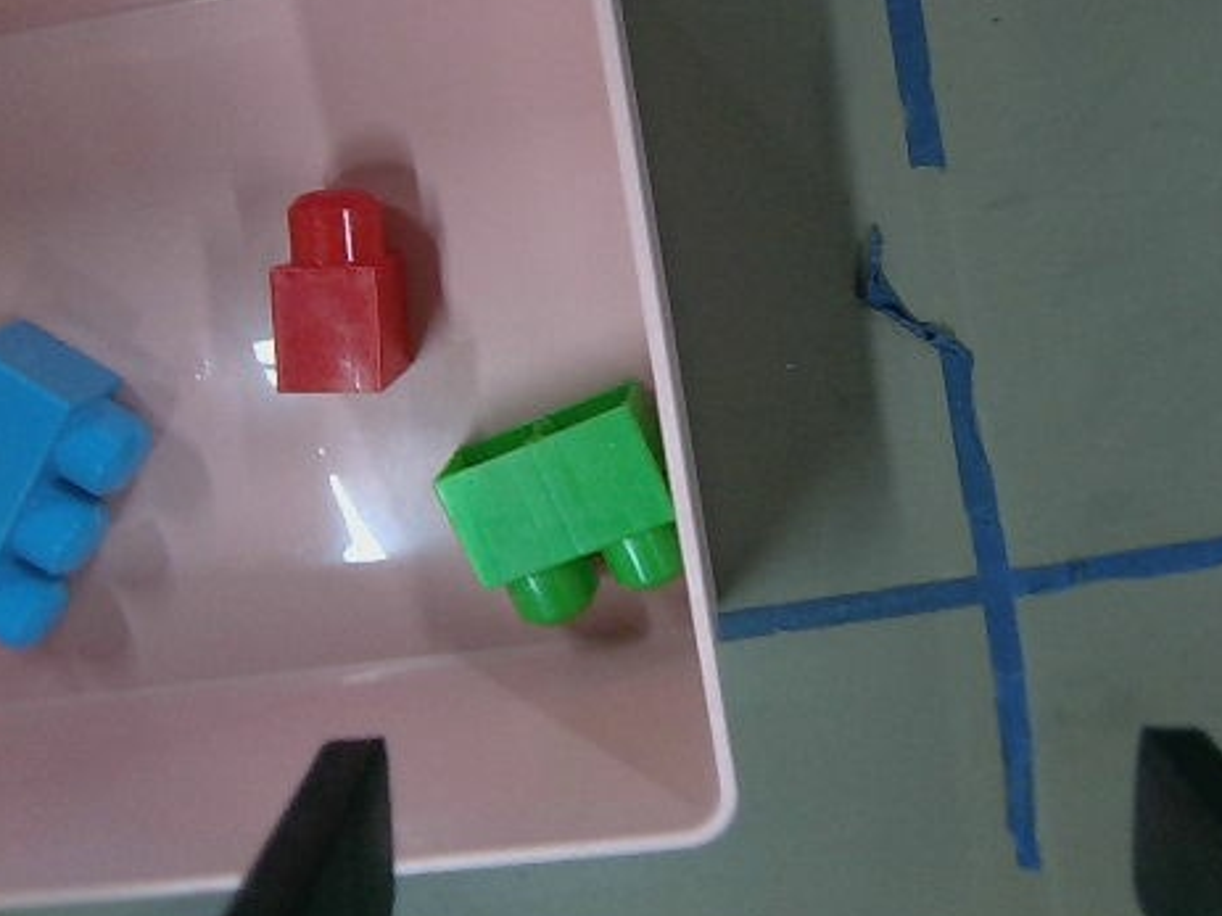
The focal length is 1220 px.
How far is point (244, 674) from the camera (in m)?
0.429
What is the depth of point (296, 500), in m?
0.417
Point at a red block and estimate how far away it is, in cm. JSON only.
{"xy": [339, 291], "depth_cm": 35.3}
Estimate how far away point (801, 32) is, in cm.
38.0
